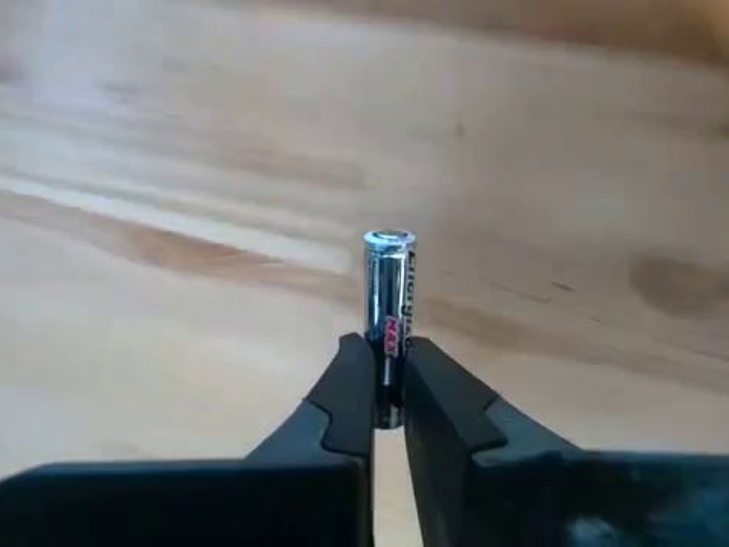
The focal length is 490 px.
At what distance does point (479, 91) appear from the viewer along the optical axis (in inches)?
6.05

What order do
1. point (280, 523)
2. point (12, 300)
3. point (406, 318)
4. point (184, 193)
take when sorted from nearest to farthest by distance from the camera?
point (280, 523) → point (406, 318) → point (184, 193) → point (12, 300)

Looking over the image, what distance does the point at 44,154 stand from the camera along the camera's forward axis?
0.19m

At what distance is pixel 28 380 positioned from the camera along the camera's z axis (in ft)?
0.68

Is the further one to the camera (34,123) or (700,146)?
(34,123)

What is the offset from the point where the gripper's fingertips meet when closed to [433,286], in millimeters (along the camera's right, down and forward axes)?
(18, -14, 56)

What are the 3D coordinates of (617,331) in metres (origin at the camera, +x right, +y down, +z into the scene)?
(0.079, 0.018, 0.156)

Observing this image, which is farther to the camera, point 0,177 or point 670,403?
point 0,177

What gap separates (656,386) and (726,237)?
4.9cm

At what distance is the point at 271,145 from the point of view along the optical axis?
16.9cm

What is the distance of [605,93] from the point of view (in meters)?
0.15

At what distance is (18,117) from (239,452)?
0.524 ft

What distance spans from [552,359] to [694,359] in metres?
0.04

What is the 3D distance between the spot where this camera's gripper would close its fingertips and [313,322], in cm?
7.1

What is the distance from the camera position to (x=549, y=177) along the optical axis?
153mm

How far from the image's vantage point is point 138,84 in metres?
0.18

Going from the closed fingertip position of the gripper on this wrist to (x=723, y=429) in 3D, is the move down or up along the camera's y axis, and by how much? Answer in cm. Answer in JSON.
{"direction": "down", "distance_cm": 2.9}

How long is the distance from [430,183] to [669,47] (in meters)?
0.08

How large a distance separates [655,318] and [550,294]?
0.03 metres

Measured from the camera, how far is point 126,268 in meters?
0.19

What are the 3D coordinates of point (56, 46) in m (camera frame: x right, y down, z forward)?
(-0.118, -0.087, 0.180)

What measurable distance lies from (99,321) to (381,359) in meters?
0.15

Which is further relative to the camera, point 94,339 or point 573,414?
point 94,339

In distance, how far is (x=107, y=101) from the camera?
17.9 cm

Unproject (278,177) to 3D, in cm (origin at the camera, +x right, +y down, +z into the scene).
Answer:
(-3.0, -3.4, 17.1)

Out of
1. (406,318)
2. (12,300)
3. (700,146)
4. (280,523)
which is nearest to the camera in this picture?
(280,523)

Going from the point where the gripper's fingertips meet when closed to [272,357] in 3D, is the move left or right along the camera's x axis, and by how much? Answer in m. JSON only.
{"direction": "left", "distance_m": 0.039}
